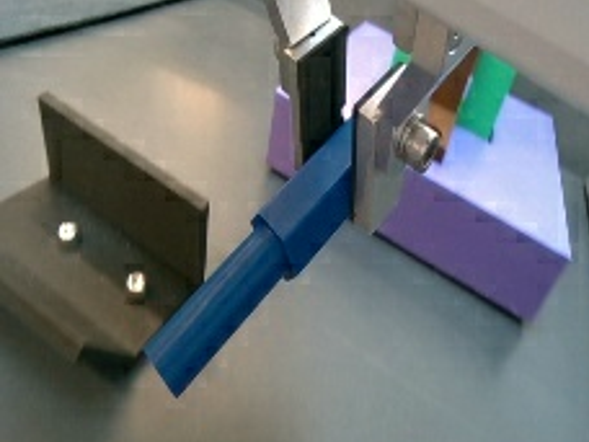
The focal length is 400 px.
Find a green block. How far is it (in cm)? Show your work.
Pixel: (492, 84)
Opposite edges: (471, 90), (501, 103)
Span in the image = √((501 − 471)² + (103 − 90)²) = 33 px
Actual span ≈ 2.7 cm
Depth = focal length × actual span ÷ span in the image = 400 × 2.7 ÷ 33 = 32.7 cm
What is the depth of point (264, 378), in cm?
22.2
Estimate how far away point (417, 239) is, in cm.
31.3
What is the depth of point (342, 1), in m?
0.557
